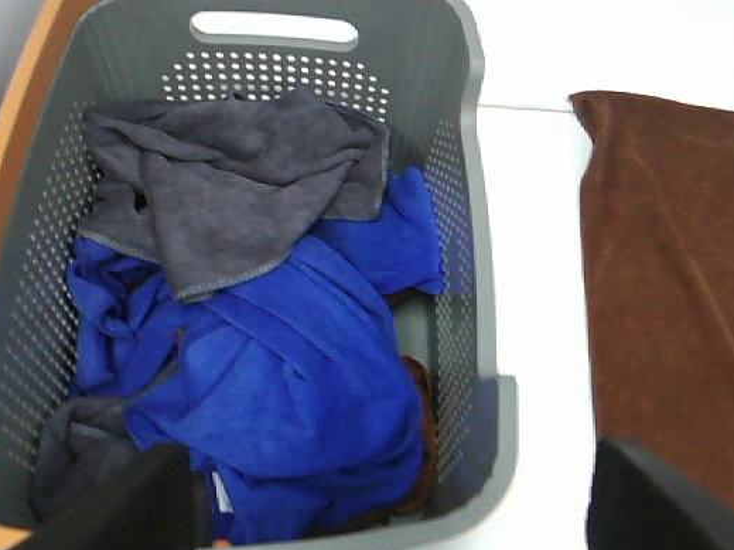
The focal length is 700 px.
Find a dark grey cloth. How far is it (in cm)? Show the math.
Pixel: (212, 187)
Edge pixels: (96, 206), (385, 184)
Apparent span = sqrt((385 - 96)^2 + (206 - 184)^2) = 290 px
Actual span: about 20.5 cm
Distance from the camera = focal length * actual span / apparent span = 700 * 20.5 / 290 = 49.5 cm
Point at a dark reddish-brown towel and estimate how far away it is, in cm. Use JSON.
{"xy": [714, 208], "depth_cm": 65.0}
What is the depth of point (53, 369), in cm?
43.3
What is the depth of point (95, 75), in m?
0.47
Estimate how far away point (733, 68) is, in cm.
73.5
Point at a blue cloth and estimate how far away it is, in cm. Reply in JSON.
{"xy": [290, 399], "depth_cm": 44.0}
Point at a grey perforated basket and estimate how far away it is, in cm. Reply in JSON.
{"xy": [410, 71], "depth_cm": 51.8}
